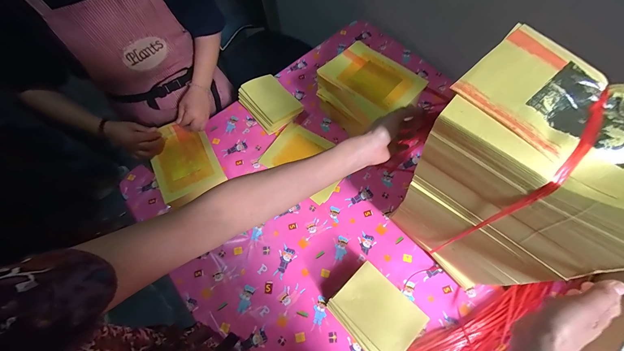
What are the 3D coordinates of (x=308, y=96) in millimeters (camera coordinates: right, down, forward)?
(-11, -255, 863)

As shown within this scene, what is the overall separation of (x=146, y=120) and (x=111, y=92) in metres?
0.107

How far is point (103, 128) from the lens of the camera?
679 mm

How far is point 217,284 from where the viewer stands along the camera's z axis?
651 mm

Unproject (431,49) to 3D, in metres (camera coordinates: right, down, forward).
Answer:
(0.482, -0.507, 1.079)

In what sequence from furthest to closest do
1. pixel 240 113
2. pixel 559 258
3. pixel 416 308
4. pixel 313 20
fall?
pixel 313 20 > pixel 240 113 > pixel 416 308 > pixel 559 258

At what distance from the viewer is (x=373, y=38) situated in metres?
0.923

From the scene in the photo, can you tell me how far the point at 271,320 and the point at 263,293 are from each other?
6.0 centimetres

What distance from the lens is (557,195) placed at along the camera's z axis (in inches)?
10.23

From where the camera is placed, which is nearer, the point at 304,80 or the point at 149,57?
the point at 149,57

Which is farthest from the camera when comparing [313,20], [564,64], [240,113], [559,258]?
[313,20]

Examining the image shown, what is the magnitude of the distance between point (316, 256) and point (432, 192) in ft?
1.152

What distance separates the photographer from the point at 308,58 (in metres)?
0.899

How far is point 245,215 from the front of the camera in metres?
0.348

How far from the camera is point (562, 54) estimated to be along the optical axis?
0.297 meters

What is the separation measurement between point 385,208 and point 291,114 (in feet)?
1.243

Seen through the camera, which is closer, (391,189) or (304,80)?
(391,189)

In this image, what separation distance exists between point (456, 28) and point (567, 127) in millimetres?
963

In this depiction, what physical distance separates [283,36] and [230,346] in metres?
1.488

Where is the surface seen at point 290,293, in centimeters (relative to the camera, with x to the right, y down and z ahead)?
(-5.1, 28.2, 63.7)

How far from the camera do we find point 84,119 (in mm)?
689

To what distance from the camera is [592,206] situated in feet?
0.800

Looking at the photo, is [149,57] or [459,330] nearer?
[459,330]
